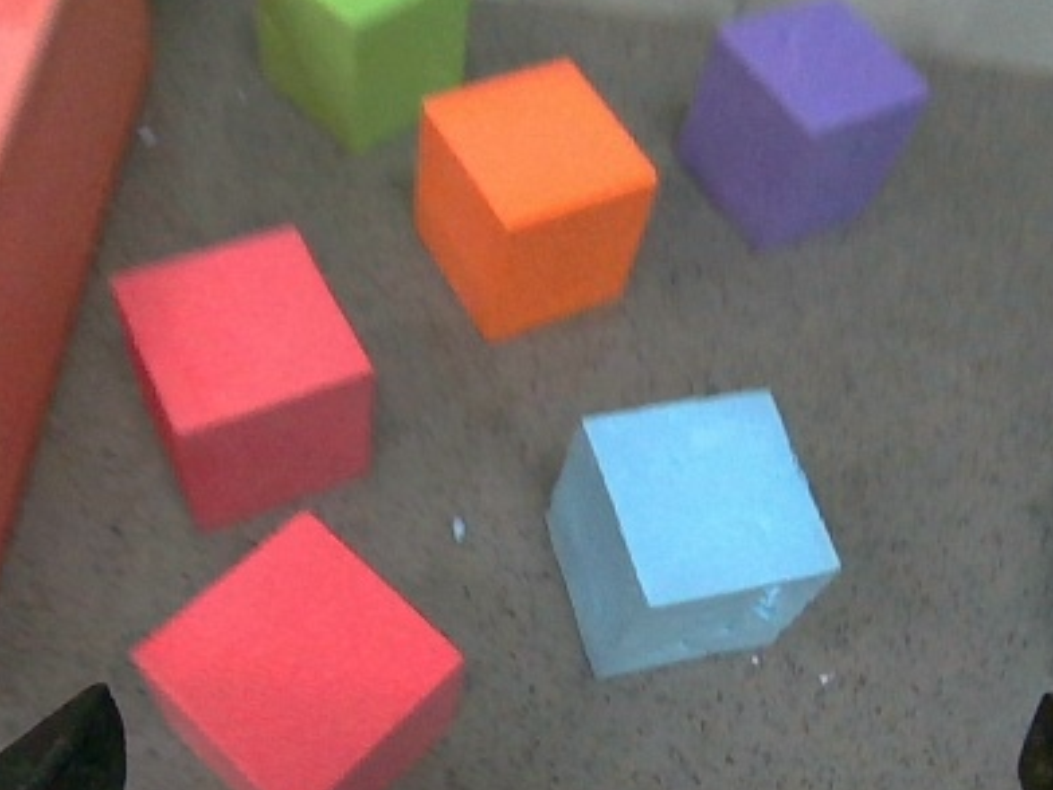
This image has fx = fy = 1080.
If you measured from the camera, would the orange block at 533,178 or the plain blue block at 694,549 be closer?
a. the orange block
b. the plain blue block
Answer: b
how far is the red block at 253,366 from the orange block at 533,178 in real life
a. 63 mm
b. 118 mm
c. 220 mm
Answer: b
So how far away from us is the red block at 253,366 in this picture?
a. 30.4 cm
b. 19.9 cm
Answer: a
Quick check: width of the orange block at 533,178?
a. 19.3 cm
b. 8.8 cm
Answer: b
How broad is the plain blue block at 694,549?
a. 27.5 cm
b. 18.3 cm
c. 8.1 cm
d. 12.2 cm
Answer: c
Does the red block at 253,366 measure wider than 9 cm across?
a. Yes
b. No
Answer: b
